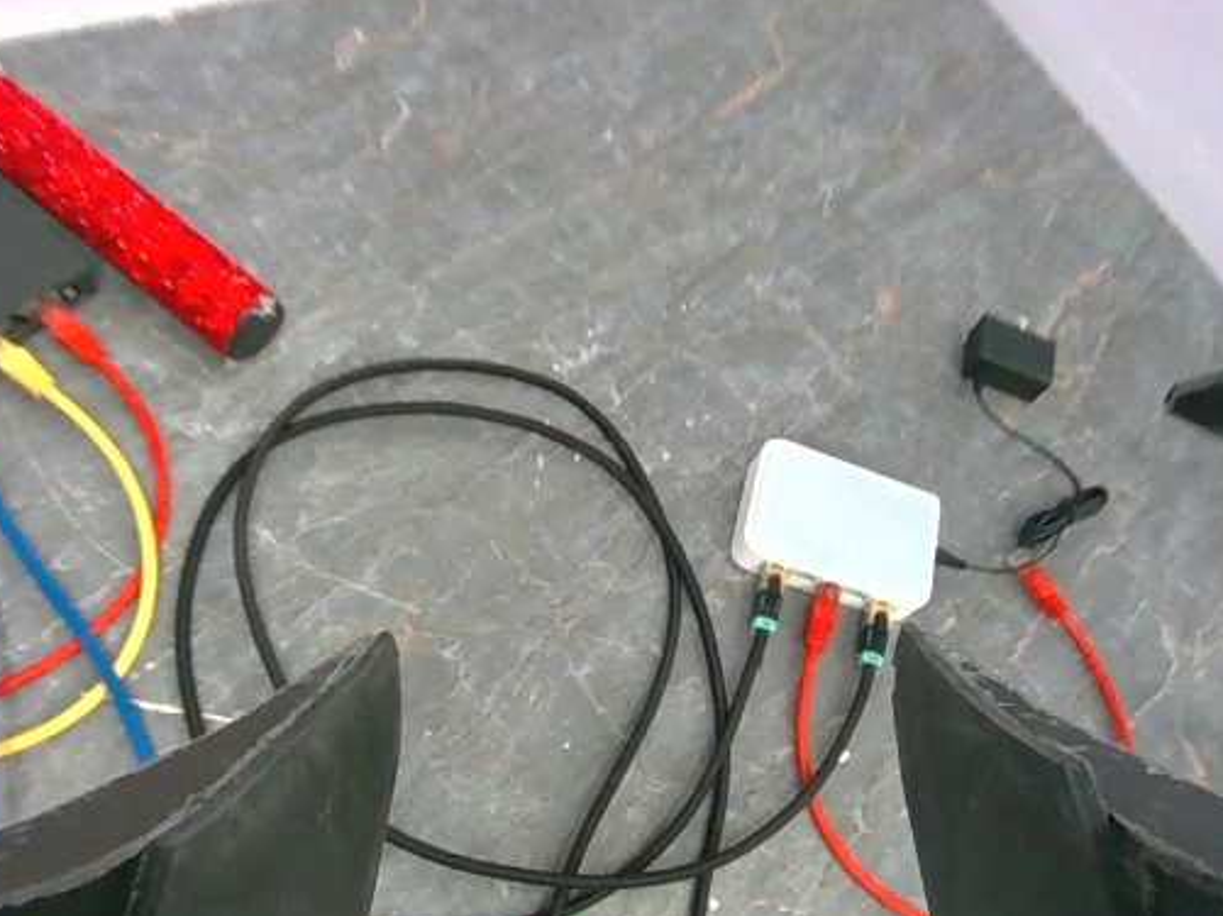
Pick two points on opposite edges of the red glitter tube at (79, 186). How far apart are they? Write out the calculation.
Actual size ≈ 3.9 cm
Opposite edges: (55, 217), (106, 154)
Apparent size = √((106 − 55)² + (217 − 154)²) = 81 px
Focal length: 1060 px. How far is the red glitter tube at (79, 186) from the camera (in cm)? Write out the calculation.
Depth = focal length × actual size ÷ apparent size = 1060 × 3.9 ÷ 81 = 51.0 cm
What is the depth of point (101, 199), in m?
0.501
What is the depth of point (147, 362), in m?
0.513
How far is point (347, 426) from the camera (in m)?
0.527
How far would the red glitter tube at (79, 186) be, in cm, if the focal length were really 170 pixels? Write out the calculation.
Depth = focal length × actual size ÷ apparent size = 170 × 3.9 ÷ 81 = 8.2 cm
